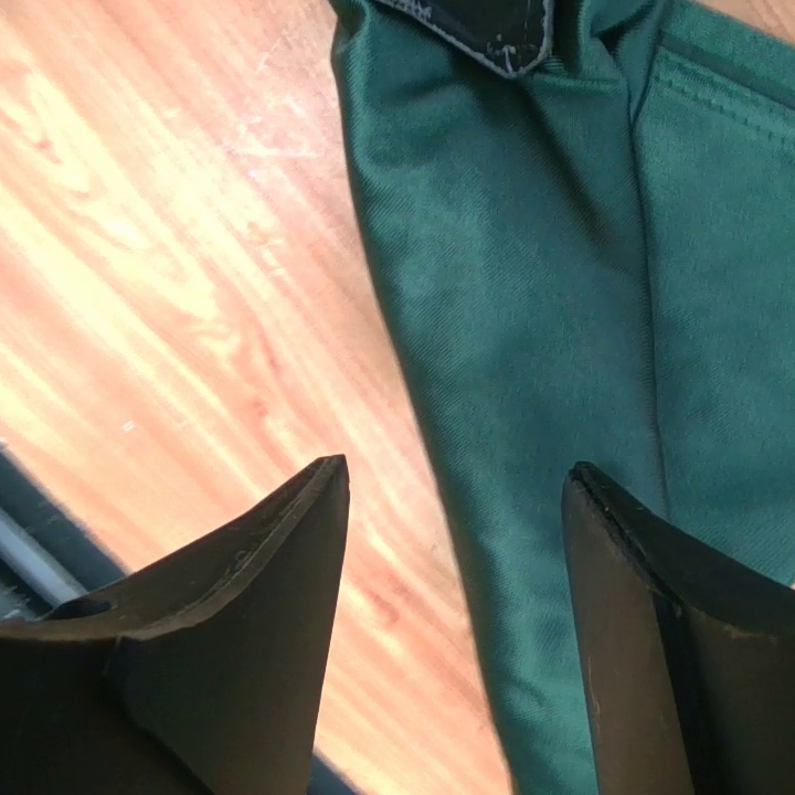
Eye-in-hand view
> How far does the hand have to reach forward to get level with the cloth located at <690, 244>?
5.6 centimeters
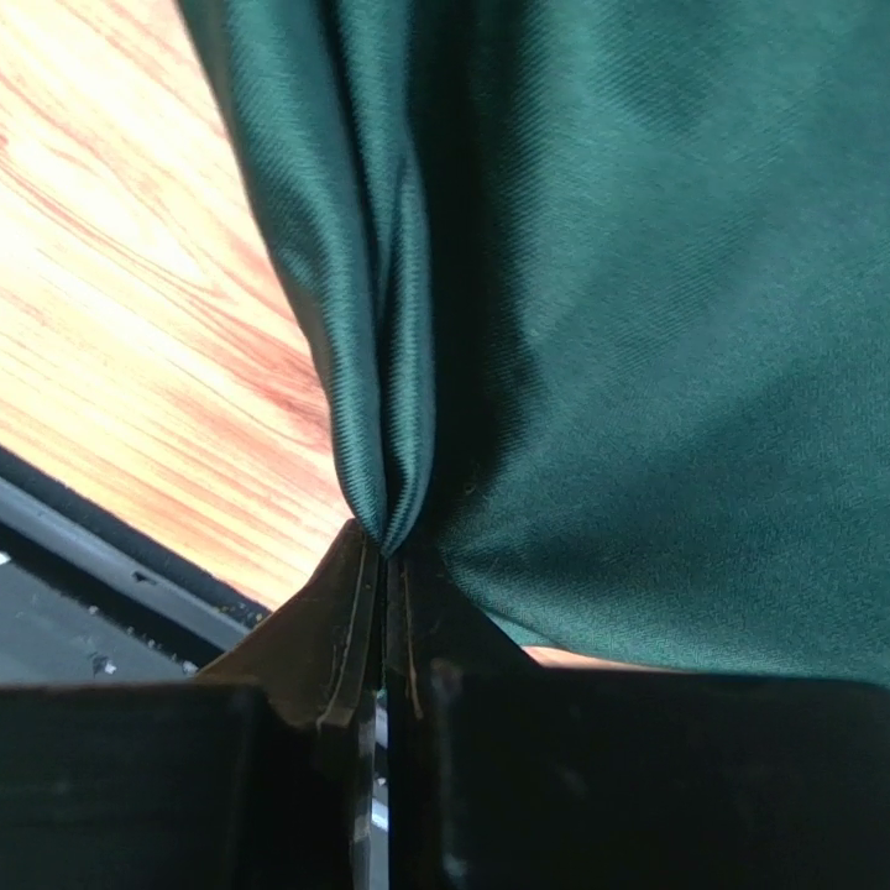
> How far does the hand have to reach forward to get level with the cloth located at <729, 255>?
1.0 centimeters
